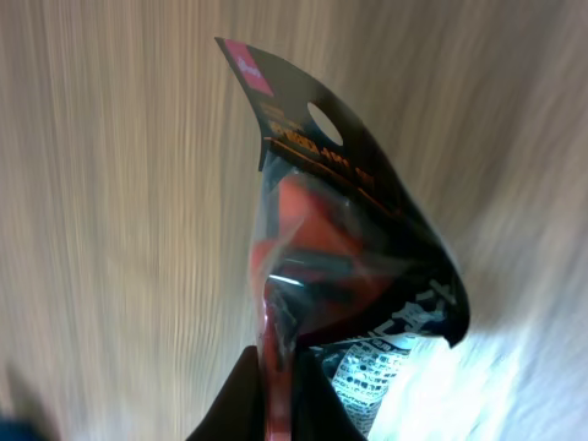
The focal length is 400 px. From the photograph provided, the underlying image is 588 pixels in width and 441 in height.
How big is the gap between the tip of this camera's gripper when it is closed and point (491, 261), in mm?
71

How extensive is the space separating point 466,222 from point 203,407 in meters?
0.18

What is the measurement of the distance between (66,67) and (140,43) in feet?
0.23

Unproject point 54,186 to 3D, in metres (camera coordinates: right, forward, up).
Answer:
(-0.164, 0.265, 0.023)

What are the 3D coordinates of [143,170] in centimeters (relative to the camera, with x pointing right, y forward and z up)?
(-7.9, 20.5, 2.6)

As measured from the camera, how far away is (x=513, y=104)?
108 mm

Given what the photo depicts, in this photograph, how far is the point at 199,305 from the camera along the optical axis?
8.11 inches

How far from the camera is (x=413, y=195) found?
0.13 meters

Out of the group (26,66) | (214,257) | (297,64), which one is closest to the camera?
(297,64)

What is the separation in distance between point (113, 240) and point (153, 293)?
0.04 meters

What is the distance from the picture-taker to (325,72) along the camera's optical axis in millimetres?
136

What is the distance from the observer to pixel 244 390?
7.0cm

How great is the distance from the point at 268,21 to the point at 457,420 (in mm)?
156

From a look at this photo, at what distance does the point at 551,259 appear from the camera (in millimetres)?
112

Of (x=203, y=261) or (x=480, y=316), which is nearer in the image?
(x=480, y=316)

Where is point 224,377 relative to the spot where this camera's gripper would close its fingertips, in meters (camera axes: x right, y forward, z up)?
(-0.033, 0.113, -0.049)

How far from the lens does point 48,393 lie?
1.227 ft

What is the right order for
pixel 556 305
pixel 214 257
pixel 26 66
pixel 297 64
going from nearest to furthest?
pixel 556 305 < pixel 297 64 < pixel 214 257 < pixel 26 66

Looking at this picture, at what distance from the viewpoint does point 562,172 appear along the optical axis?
0.10 m

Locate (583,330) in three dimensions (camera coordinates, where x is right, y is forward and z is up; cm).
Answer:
(8.0, 11.2, -3.0)

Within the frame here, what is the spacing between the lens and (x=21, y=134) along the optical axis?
275 mm

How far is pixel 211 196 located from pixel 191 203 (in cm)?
1.5

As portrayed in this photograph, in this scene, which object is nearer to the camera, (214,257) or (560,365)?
(560,365)

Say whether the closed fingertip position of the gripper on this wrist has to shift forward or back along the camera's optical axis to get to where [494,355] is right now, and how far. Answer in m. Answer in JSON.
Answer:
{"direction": "forward", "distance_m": 0.032}

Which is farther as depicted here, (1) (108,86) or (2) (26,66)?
(2) (26,66)

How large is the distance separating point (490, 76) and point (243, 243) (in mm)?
113

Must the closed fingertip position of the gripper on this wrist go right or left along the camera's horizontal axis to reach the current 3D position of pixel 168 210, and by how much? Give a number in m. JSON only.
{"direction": "left", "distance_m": 0.061}
